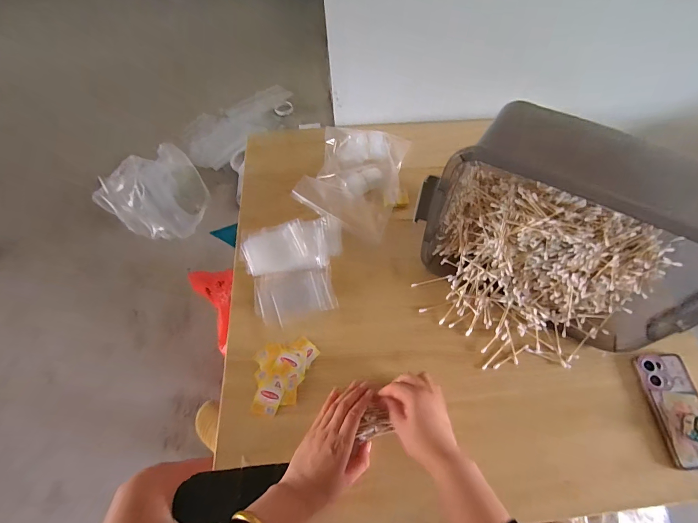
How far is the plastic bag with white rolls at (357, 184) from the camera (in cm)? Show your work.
Edge pixels: (391, 134), (344, 229)
Actual size ≈ 21.2 cm
Size in pixels = √((391 − 344)² + (229 − 134)²) = 106 px
Focal length ≈ 330 px
Depth = focal length × actual size / size in pixels = 330 × 21.2 / 106 = 66.0 cm
